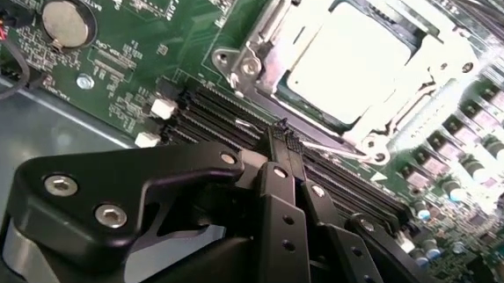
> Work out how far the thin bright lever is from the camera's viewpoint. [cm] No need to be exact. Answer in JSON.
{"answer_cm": 18}
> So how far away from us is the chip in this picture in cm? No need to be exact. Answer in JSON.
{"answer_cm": 15}
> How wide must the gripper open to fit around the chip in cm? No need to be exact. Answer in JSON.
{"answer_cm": 4}
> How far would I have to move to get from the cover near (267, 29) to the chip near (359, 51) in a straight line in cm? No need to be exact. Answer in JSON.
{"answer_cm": 4}
